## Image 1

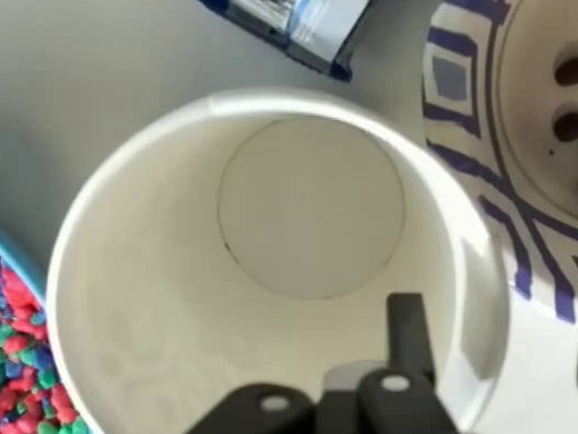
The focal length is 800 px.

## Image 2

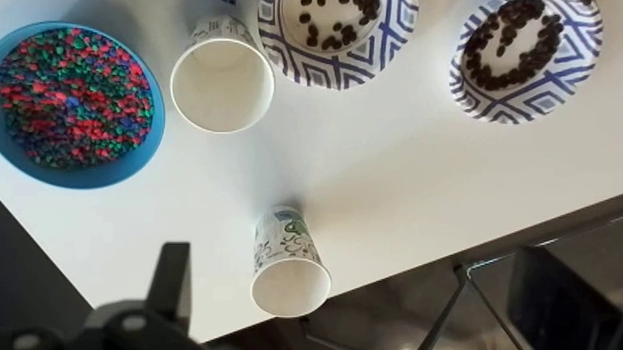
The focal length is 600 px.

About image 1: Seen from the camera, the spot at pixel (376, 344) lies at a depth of 25 centimeters.
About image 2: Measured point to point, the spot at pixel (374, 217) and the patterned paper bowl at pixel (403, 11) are 27 centimeters apart.
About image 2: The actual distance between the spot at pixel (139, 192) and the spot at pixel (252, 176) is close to 13 centimeters.
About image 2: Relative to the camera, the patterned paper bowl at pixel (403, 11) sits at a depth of 58 centimeters.
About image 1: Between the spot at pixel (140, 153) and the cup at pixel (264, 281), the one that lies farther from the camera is the cup at pixel (264, 281).
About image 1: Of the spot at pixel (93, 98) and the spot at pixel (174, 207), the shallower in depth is the spot at pixel (174, 207).
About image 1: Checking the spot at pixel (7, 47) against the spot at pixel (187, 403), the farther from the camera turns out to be the spot at pixel (7, 47).
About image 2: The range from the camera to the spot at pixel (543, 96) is 66 centimeters.
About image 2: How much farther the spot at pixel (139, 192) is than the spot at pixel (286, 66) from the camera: 9 centimeters.
